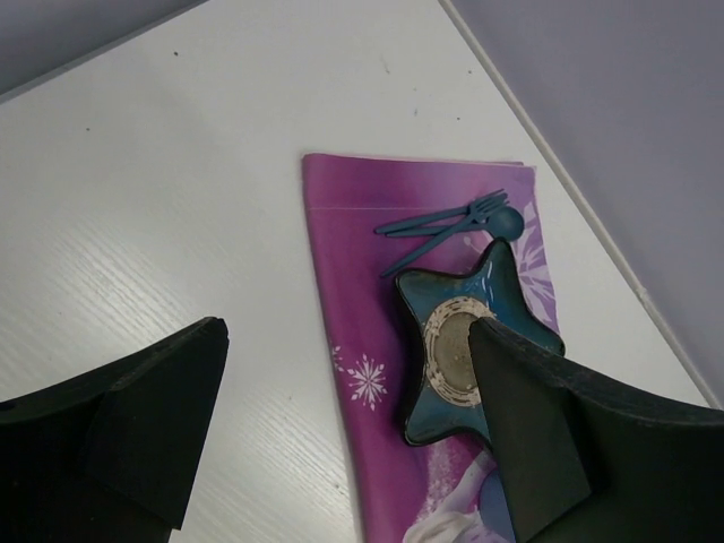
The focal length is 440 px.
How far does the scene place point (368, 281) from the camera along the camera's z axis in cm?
38.5

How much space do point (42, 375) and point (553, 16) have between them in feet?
1.864

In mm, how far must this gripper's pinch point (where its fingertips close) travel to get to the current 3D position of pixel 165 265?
209

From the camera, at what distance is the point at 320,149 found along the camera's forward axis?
38.8cm

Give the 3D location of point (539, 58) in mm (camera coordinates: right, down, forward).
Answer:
(204, -258, 515)

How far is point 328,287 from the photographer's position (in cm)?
36.5

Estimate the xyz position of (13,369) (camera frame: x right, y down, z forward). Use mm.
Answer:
(-206, 54, 256)

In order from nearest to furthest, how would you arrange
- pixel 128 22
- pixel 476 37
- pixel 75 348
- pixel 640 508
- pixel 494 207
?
pixel 640 508 → pixel 75 348 → pixel 128 22 → pixel 494 207 → pixel 476 37

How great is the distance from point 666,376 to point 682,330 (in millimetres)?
78

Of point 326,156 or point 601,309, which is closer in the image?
point 326,156

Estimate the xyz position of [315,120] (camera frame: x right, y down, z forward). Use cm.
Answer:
(-4.4, -13.9, 39.0)

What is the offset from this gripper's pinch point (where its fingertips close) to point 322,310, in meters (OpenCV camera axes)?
(-0.029, 0.010, 0.212)

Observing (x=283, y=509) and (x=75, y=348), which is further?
(x=283, y=509)

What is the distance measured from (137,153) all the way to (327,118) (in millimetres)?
163

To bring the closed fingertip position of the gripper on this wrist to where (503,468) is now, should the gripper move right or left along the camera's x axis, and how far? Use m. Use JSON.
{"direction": "right", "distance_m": 0.044}

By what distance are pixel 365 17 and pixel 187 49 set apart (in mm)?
191

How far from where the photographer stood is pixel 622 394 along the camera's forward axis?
0.083 metres

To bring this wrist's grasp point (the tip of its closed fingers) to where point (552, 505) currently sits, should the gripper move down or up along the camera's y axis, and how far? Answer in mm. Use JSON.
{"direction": "down", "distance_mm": 31}

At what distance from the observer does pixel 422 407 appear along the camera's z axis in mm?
373

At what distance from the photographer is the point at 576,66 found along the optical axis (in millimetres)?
498

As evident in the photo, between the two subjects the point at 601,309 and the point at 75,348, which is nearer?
the point at 75,348

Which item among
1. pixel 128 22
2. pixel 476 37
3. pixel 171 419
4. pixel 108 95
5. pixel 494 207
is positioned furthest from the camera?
pixel 476 37

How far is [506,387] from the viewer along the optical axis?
0.118 meters

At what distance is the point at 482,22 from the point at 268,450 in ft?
1.712

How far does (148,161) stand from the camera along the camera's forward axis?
31.4 centimetres

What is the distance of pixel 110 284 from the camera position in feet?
0.947
